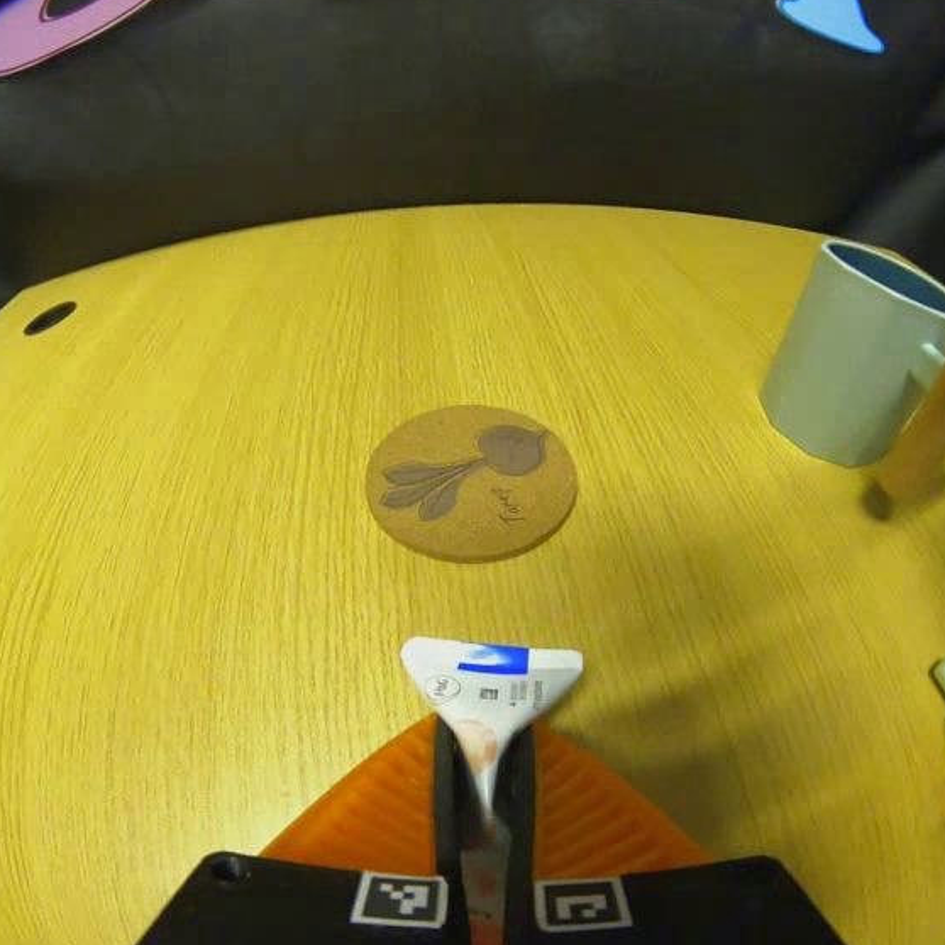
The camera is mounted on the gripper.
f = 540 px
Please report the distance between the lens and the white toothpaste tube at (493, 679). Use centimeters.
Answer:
14.7 centimeters
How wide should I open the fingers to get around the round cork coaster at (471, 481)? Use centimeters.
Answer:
9.2 centimeters
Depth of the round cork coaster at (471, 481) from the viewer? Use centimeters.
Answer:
23.0 centimeters
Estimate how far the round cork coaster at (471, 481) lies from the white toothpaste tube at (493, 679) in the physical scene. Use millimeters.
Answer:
109 millimeters
